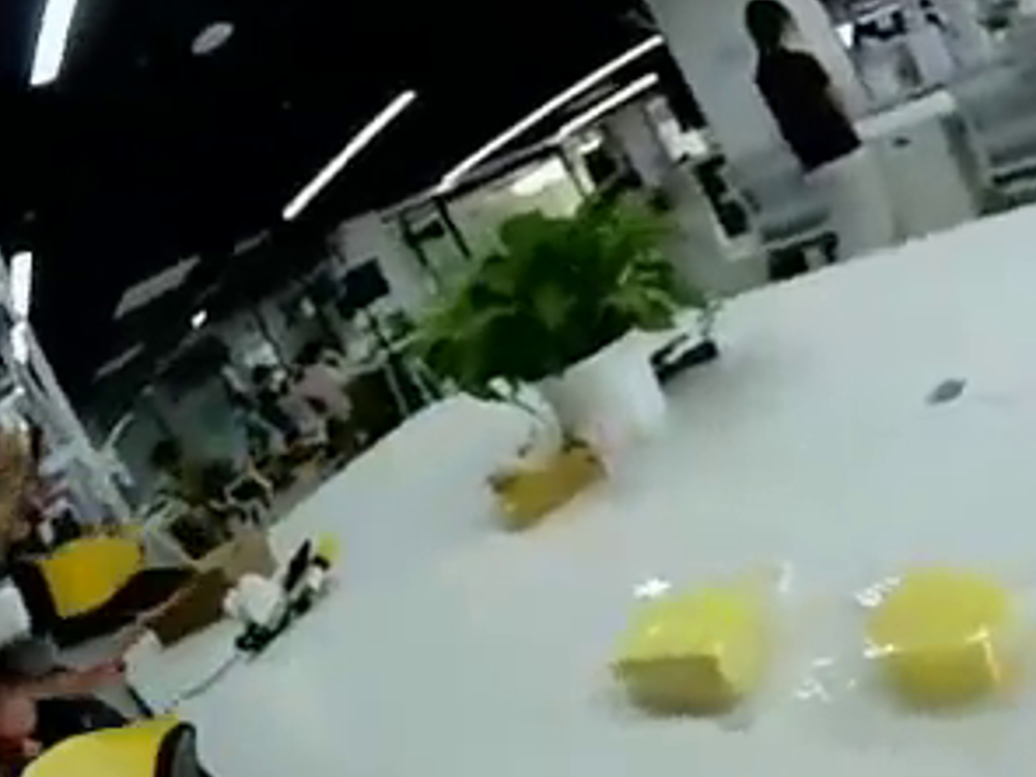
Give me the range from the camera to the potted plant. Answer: Somewhere near 81.6 centimeters.
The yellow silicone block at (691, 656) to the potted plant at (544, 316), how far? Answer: Straight line: 48.0 centimeters.
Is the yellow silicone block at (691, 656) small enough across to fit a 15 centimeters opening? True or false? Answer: true
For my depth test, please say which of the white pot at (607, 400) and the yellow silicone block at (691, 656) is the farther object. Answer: Looks like the white pot.
